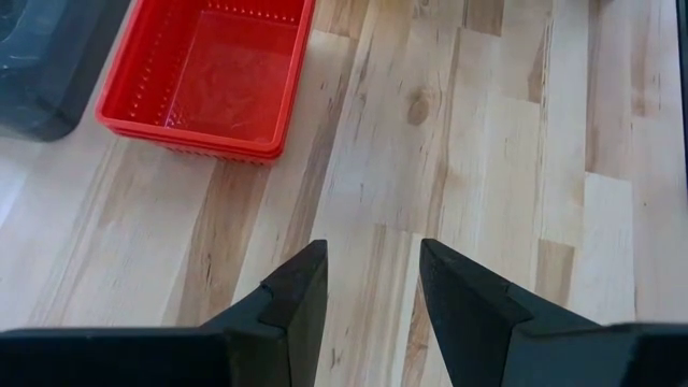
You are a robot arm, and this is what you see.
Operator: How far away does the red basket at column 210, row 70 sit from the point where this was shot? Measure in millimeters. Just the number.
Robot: 291
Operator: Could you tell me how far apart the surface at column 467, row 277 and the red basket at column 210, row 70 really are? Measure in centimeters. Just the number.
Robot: 28.5
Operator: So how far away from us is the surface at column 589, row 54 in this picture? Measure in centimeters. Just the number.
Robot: 34.3
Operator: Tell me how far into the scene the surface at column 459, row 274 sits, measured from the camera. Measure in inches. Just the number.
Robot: 3.1
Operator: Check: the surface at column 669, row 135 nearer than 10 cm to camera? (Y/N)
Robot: N
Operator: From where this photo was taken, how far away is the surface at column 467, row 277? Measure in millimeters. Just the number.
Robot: 78
